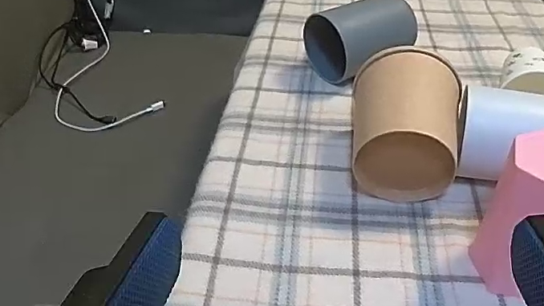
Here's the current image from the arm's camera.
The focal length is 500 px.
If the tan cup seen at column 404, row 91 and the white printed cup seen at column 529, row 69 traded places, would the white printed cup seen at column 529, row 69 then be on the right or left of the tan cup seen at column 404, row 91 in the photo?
Left

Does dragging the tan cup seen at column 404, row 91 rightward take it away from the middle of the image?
Yes

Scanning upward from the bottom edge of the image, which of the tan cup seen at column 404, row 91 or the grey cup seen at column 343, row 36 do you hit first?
The tan cup

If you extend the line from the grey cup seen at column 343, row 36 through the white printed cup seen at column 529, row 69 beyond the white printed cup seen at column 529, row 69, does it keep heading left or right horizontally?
Right

